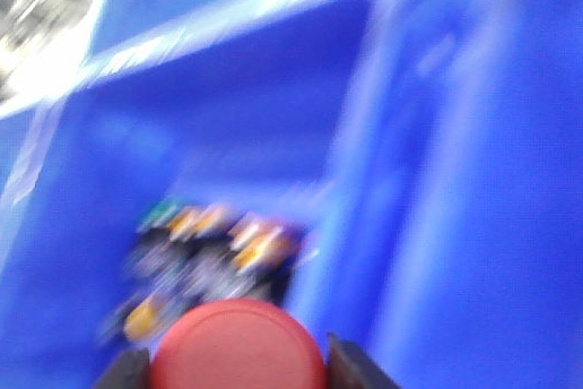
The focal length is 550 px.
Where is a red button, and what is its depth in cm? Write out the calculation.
Position in the image: (240, 374)
Edges: (150, 387), (325, 387)
Size in the image = 325 - 150 = 175 px
Physical size ~ 3.2 cm
Distance from the camera = focal length * physical size / size in the image = 550 * 3.2 / 175 = 10.1 cm
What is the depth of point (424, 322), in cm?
19.4
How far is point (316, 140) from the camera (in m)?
0.463
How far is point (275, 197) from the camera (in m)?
0.478
